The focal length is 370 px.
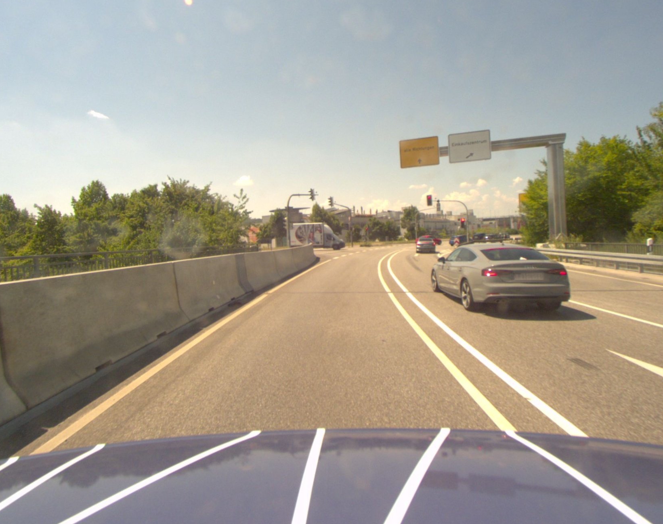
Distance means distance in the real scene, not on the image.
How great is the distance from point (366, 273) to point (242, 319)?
8.86m

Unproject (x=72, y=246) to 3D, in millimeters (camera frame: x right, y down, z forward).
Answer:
(-22809, -1402, 31498)

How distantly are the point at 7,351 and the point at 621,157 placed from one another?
32006 millimetres

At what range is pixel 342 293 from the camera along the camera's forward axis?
34.5 feet

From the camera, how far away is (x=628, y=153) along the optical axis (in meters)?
24.5

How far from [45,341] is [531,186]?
101ft

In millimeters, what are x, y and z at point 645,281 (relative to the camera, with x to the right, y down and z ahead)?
(10038, 590, 12158)

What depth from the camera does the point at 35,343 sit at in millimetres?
3576

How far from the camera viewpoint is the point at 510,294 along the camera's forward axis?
5.93 meters

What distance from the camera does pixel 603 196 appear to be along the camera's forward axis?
2485cm

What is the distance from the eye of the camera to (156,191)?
93.3 feet

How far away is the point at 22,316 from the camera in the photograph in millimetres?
3460

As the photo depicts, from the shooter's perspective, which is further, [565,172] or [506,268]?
[565,172]

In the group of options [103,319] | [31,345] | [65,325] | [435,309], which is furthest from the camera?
[435,309]

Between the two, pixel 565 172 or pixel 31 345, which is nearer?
pixel 31 345

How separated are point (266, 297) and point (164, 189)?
22989 millimetres

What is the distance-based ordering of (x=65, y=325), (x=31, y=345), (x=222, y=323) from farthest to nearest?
1. (x=222, y=323)
2. (x=65, y=325)
3. (x=31, y=345)

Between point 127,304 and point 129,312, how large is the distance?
0.40ft

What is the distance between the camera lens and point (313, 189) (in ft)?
133

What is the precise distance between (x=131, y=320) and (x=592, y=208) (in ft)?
96.5

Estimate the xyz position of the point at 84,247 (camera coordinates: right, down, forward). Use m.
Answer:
(-22.23, -1.35, 32.38)

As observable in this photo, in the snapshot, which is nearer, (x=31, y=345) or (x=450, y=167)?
(x=31, y=345)

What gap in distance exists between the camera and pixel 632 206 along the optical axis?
24060mm
